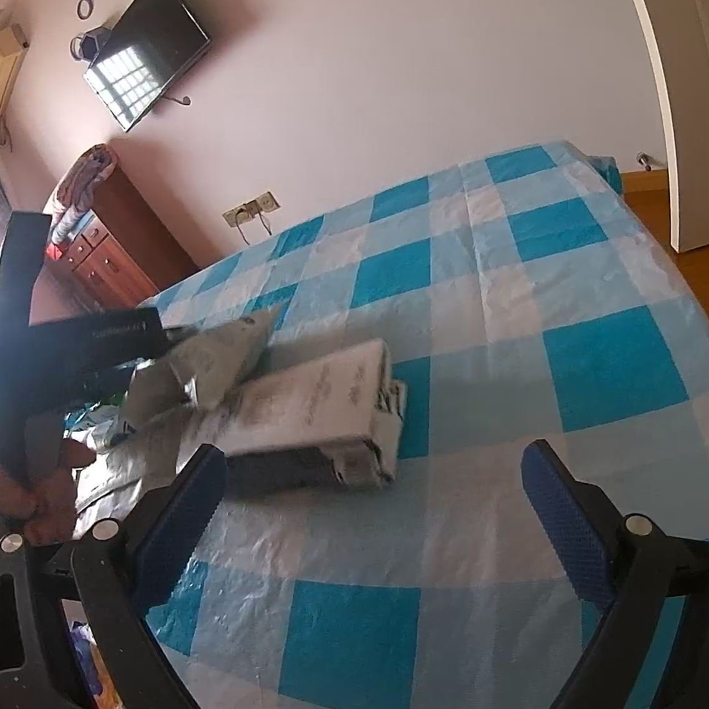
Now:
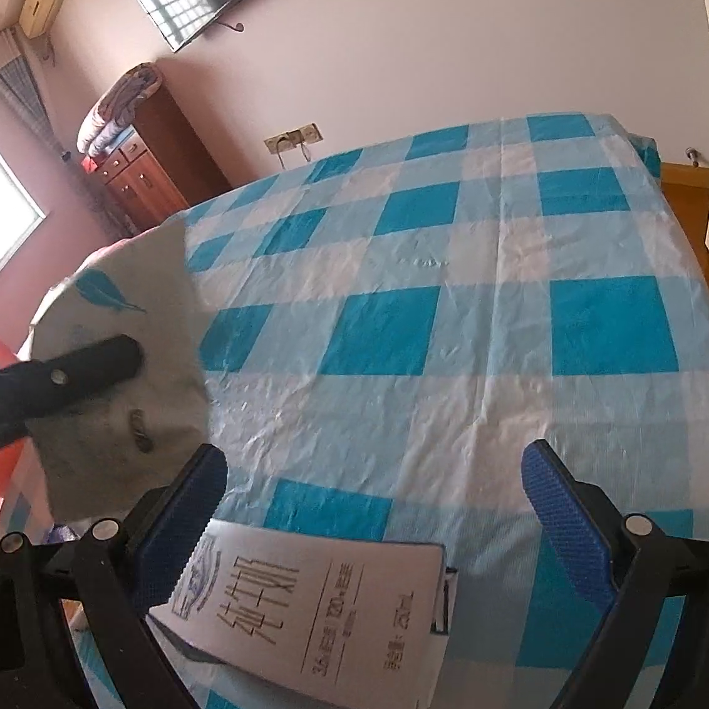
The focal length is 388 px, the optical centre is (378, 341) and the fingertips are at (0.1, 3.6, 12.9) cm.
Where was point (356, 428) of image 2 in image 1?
[368, 521]
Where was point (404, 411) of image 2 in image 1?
[416, 498]
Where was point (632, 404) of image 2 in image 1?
[649, 442]
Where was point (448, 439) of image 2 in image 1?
[469, 519]
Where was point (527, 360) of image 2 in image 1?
[535, 419]
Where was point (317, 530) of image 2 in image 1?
[346, 630]
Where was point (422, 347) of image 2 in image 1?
[422, 425]
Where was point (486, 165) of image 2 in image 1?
[454, 215]
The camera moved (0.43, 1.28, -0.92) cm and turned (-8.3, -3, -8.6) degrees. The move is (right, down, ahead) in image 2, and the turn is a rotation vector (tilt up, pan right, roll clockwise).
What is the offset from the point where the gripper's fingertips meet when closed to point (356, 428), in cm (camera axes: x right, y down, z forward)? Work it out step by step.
Same point in image 1: (368, 521)
Lens distortion: too large to triangulate
Estimated depth ≈ 16.6 cm
Right of the camera = (x - centre x) * depth / focal length = (356 - 378) * 16.6 / 388 = -0.9 cm
Down from the camera = (y - centre y) * depth / focal length = (428 - 341) * 16.6 / 388 = 3.7 cm
From the fingertips = (right, down, depth) - fingertips = (-0.9, 3.7, 16.6) - (0.1, 3.6, 12.9) = (-1.0, 0.1, 3.7) cm
Would closing now pinch that exact spot? no
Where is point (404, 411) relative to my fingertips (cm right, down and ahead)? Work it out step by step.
Same point in image 1: (416, 498)
Lens distortion: too large to triangulate
Estimated depth ≈ 16.2 cm
Right of the camera = (x - centre x) * depth / focal length = (404 - 378) * 16.2 / 388 = 1.1 cm
Down from the camera = (y - centre y) * depth / focal length = (411 - 341) * 16.2 / 388 = 2.9 cm
From the fingertips = (right, down, depth) - fingertips = (1.1, 2.9, 16.2) - (0.1, 3.6, 12.9) = (1.0, -0.7, 3.3) cm
Would closing now pinch that exact spot? no
